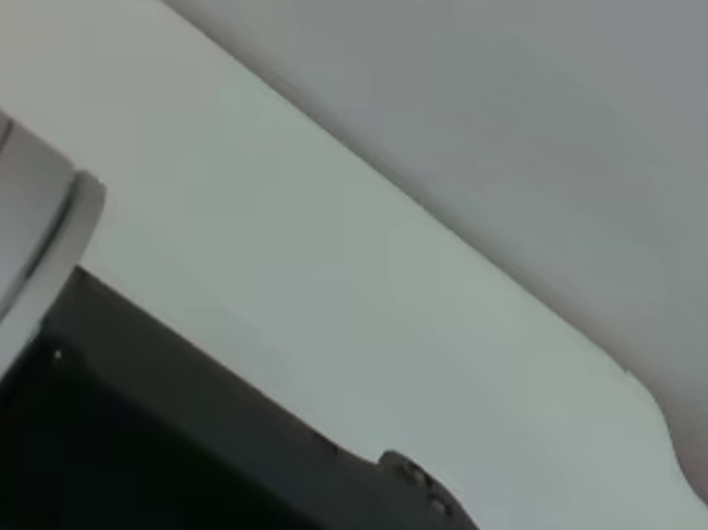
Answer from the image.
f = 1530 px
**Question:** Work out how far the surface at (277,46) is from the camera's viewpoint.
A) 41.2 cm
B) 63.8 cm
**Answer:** B)

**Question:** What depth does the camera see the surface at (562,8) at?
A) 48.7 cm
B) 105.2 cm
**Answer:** A)

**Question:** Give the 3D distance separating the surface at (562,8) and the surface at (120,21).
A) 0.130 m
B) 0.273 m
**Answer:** B)

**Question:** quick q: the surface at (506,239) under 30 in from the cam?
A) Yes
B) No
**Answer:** A)

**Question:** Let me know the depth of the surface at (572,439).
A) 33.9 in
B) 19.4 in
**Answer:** B)

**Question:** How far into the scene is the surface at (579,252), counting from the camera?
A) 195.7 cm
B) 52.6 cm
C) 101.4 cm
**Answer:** B)

